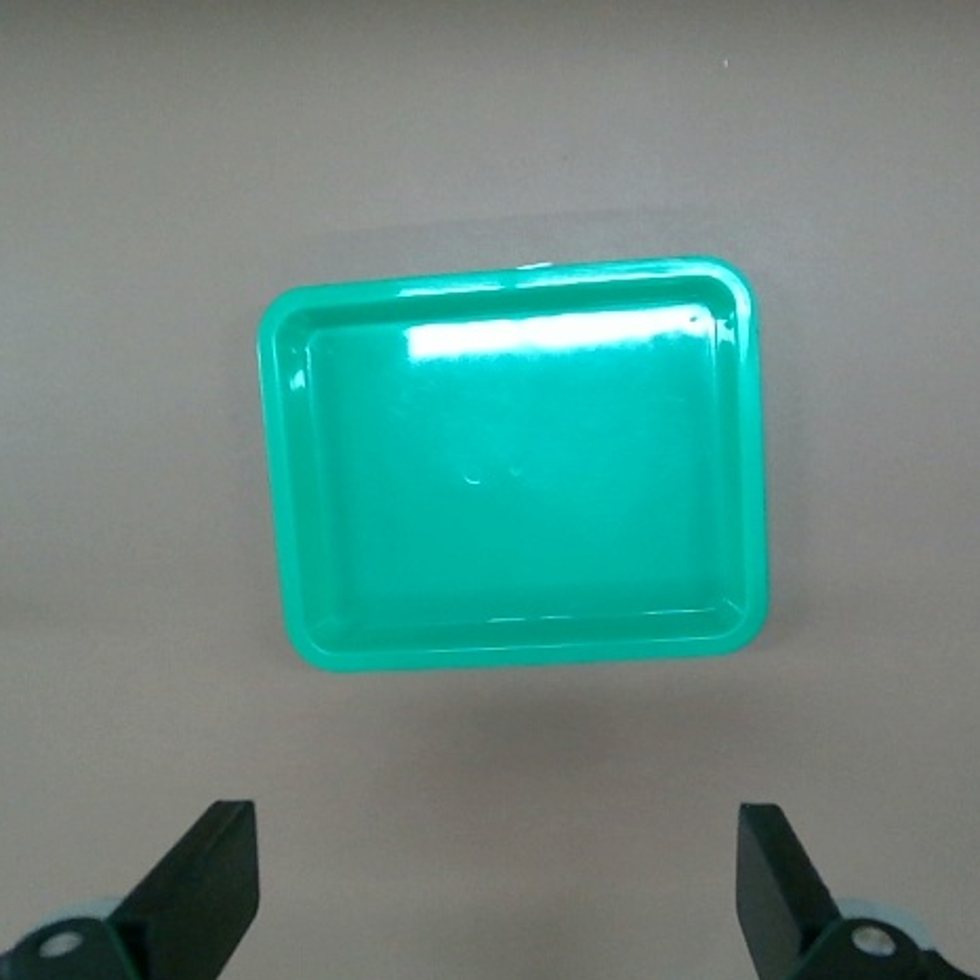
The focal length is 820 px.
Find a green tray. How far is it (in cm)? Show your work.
Location: (518, 457)
Endpoints: (271, 478), (763, 452)
Size in pixels = √((763 - 271)² + (478 - 452)²) = 493 px
Physical size ≈ 33.0 cm
Depth = focal length · physical size / size in pixels = 820 · 33.0 / 493 = 54.9 cm
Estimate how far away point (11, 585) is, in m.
0.60
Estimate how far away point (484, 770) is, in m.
0.60
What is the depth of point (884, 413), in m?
0.56
